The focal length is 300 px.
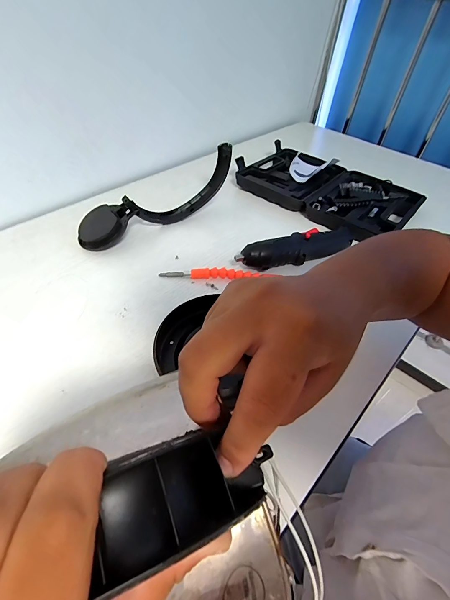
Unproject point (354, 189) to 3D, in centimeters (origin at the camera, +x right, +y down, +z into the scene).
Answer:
(26.8, -22.8, 63.0)

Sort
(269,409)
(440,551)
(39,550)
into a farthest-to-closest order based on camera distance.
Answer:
1. (440,551)
2. (269,409)
3. (39,550)

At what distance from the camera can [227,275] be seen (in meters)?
0.463

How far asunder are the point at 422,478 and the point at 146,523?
0.241 meters

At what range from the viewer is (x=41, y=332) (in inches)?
15.28

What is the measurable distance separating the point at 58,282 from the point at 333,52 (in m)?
1.117

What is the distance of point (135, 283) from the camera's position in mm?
458

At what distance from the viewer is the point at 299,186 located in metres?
0.666

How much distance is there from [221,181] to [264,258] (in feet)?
0.620

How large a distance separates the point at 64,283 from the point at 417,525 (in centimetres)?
48.0

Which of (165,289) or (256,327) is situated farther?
(165,289)

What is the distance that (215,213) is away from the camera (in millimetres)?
620

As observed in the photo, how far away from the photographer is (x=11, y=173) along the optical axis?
0.504 m

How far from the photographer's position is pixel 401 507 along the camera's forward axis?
24.3 cm

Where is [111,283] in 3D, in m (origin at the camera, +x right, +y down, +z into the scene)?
(-0.170, -0.025, 0.455)

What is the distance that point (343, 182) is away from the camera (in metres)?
0.648

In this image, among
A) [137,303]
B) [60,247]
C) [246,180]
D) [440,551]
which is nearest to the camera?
[440,551]

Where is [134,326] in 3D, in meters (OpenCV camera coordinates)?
(-0.118, 0.035, 0.400)

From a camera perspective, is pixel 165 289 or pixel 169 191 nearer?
pixel 165 289

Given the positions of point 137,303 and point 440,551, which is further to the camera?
point 137,303

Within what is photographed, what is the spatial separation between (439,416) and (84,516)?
10.72 inches

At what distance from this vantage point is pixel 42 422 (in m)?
0.312

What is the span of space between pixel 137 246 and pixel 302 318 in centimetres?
43.3
